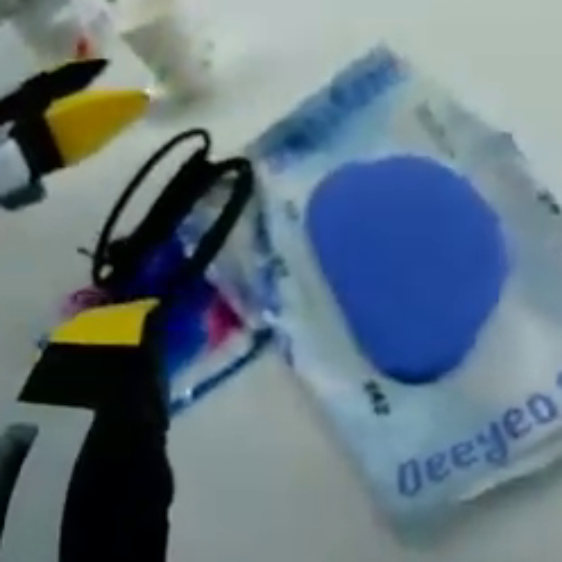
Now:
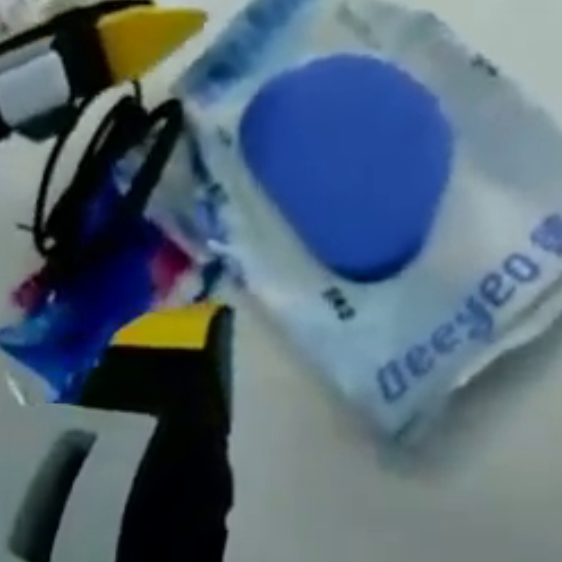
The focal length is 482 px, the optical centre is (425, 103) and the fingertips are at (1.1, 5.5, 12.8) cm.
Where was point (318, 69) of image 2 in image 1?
[390, 166]
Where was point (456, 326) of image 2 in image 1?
[476, 445]
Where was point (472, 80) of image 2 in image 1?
[536, 213]
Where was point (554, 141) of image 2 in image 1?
out of view
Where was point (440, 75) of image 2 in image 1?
[505, 197]
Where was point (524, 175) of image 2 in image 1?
out of view
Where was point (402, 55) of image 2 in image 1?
[473, 169]
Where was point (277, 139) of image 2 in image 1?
[342, 226]
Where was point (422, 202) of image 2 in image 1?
[469, 321]
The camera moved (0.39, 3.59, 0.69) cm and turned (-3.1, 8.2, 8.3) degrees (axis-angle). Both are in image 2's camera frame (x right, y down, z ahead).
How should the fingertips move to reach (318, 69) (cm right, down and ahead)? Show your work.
Match in image 1: (390, 166)
Lens distortion: small
Without the rotation = (390, 166) rotated by (3.1, -8.2, -8.3) degrees = (328, 150)
Parallax in y = 150 - 69 = 81 px
Pixels from centre = 150 - 103 = 47 px
Depth = (focal length * move down - pixels from centre * move ahead) / parallax = (482 * 3.59 - 47 * 0.69) / 81 = (1730.38 - 32.43) / 81 = 1697.95 / 81 = 21.0 cm
Right of the camera = (x - centre x) * depth / focal length = (318 - 425) * 21.0 / 482 = -4.7 cm
Down from the camera = (y - centre y) * depth / focal length = (69 - 103) * 21.0 / 482 = -1.5 cm
Offset = (right, down, depth) - fingertips = (-4.7, -1.5, 21.0) - (1.1, 5.5, 12.8) = (-5.8, -7.0, 8.2) cm
If I closed now, would that point be between the fingertips? no
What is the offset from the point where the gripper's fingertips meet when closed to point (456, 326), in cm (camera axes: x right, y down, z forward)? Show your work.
Match in image 1: (476, 445)
Lens distortion: too large to triangulate
Depth ~ 12.0 cm
Right of the camera ~ 0.8 cm
Down from the camera ~ 6.0 cm
Offset = (right, down, depth) - fingertips = (0.8, 6.0, 12.0) - (1.1, 5.5, 12.8) = (-0.3, 0.5, -0.8) cm
If I closed now, would that point be between the fingertips? yes
